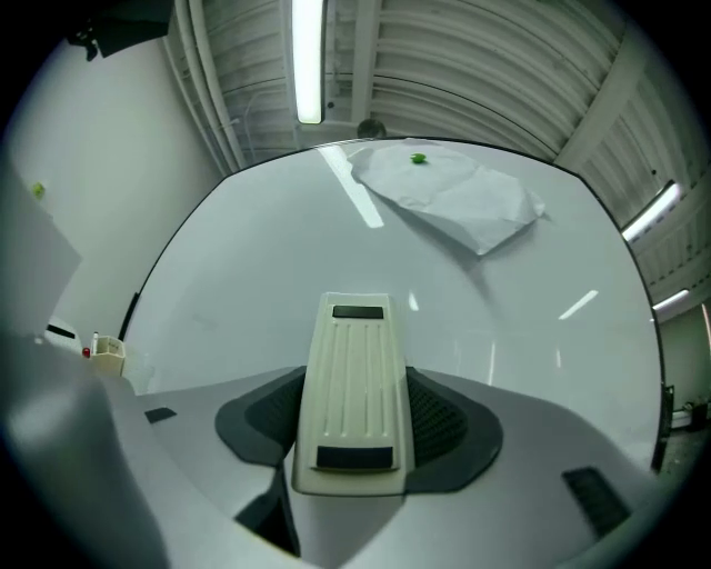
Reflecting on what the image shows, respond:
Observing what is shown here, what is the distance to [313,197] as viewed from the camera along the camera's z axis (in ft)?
0.806

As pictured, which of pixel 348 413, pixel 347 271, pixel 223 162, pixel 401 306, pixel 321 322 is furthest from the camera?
pixel 223 162

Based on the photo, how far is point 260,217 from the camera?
255 millimetres

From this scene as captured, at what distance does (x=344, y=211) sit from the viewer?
20.8cm

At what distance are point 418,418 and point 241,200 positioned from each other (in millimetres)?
477

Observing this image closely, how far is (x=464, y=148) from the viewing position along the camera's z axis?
0.852ft

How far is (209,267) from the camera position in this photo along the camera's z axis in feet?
0.735

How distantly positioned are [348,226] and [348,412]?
18.0 cm

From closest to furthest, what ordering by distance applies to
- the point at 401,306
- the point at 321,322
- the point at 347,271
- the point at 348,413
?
the point at 348,413
the point at 321,322
the point at 401,306
the point at 347,271

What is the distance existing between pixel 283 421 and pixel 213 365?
14.2cm

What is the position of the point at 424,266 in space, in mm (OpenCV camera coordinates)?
(62, -17, 146)

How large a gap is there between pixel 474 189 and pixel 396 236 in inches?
5.65

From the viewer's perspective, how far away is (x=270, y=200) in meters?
0.279

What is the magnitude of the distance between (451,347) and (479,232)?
11.3 cm

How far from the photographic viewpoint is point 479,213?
0.504 ft

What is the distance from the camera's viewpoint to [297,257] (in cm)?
18.3

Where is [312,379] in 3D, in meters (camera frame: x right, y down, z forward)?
(-0.023, 0.050, 0.079)

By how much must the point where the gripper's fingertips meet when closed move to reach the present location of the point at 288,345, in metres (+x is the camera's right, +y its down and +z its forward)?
(-0.052, -0.001, 0.027)

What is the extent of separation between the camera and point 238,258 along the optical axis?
212 mm

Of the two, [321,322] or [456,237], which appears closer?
[321,322]

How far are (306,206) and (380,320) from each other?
217 mm

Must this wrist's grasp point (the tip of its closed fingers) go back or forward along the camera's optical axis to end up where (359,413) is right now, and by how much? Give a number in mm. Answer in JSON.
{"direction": "back", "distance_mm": 38}

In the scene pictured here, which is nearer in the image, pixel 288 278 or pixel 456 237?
pixel 456 237

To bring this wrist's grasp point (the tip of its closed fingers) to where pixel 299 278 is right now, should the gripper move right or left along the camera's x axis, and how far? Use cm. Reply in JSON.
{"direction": "left", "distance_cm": 5.2}

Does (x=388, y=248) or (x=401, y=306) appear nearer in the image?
(x=401, y=306)

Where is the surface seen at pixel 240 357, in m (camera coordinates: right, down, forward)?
(-0.112, 0.071, 0.136)

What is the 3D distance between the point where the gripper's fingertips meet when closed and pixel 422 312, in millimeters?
69
